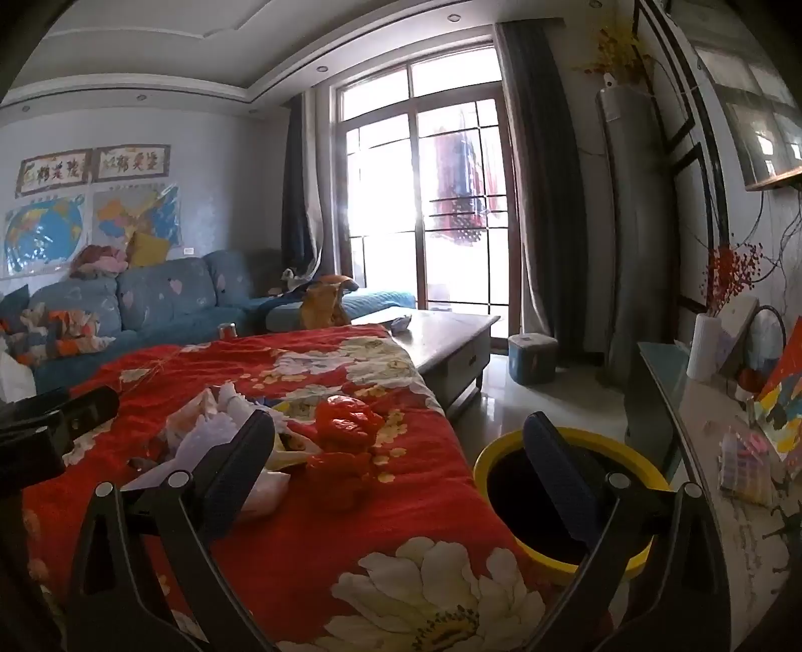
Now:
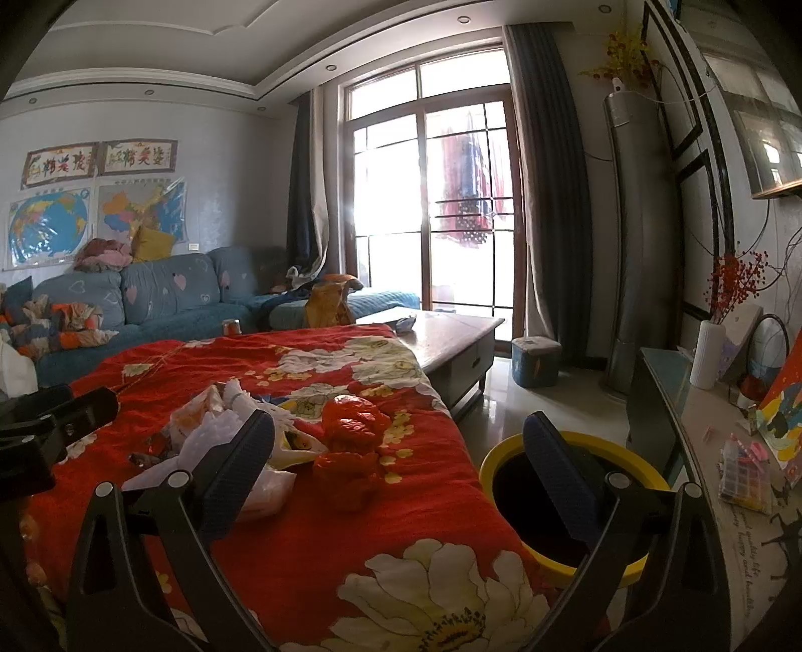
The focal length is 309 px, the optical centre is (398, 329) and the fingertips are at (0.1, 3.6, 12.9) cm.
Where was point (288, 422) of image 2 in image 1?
[282, 424]
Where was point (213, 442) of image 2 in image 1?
[211, 443]
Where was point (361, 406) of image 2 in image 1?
[354, 407]
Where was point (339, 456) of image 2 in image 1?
[332, 456]
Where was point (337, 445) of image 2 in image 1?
[330, 445]
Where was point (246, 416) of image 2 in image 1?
[244, 416]
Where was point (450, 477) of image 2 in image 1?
[444, 475]
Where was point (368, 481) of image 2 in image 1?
[361, 481]
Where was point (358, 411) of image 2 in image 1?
[351, 411]
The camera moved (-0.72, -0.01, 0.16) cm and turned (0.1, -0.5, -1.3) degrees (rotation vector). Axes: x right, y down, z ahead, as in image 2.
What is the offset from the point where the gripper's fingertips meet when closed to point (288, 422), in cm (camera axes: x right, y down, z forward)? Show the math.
In image 1: (282, 424)
Lens distortion: small
Corrected for the turn = (282, 424) rotated by (-0.1, 0.5, 1.3) degrees = (283, 422)
Disparity in x = 283 − 288 = -5 px, too small to triangulate
Estimated depth ≈ 28.4 cm
Right of the camera ≈ -10.9 cm
Down from the camera ≈ 9.3 cm
Offset = (right, down, depth) − fingertips = (-10.9, 9.3, 28.4) − (0.1, 3.6, 12.9) = (-11.0, 5.7, 15.5) cm
Would closing now pinch that exact spot? no
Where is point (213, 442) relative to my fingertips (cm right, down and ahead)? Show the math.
In image 1: (211, 443)
Lens distortion: too large to triangulate
Estimated depth ≈ 18.0 cm
Right of the camera ≈ -13.2 cm
Down from the camera ≈ 8.1 cm
Offset = (right, down, depth) − fingertips = (-13.2, 8.1, 18.0) − (0.1, 3.6, 12.9) = (-13.3, 4.5, 5.1) cm
Would closing now pinch that exact spot? no
